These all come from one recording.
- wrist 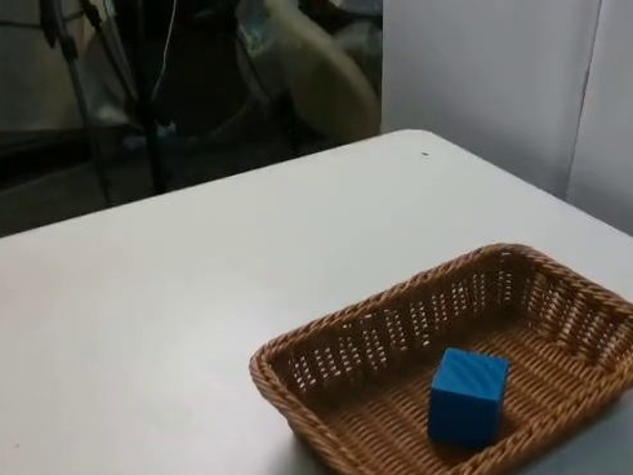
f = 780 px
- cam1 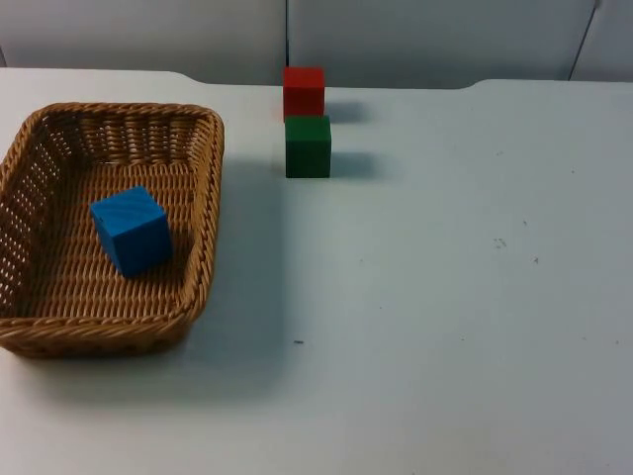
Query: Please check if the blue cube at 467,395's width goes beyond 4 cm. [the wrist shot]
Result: Yep.
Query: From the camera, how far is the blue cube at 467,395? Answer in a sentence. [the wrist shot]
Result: The depth is 55.9 cm.
